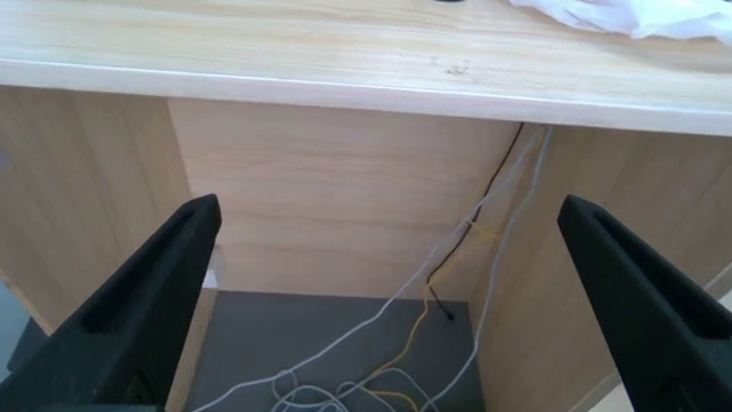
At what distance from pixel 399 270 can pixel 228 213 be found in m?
0.485

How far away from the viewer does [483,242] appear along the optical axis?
3.728ft

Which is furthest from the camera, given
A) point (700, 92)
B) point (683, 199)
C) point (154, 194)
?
point (154, 194)

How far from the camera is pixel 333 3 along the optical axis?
1.285 ft

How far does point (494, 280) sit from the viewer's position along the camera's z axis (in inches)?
43.59

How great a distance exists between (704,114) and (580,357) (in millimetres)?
542

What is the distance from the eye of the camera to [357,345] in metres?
1.194

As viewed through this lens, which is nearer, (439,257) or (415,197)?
(415,197)

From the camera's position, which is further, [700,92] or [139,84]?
[700,92]

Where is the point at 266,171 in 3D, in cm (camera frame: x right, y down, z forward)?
(-22.4, -7.5, 98.5)

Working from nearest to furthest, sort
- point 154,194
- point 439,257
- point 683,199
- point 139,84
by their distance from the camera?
point 139,84 < point 683,199 < point 154,194 < point 439,257

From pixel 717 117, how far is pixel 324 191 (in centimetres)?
78.3

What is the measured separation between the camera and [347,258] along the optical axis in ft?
3.909

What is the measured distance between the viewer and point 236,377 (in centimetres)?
111.8

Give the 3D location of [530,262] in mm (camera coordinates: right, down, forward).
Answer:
(348, 122, 933)

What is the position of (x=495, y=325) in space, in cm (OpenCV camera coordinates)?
(32.2, 30.0, 108.5)

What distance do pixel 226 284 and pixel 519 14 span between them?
1.101 m

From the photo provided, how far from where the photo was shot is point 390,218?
1085 mm

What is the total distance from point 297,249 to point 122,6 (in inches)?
33.46

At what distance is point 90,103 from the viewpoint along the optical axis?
2.030 feet

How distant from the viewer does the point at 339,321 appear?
4.056ft

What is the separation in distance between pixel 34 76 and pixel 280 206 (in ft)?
2.510
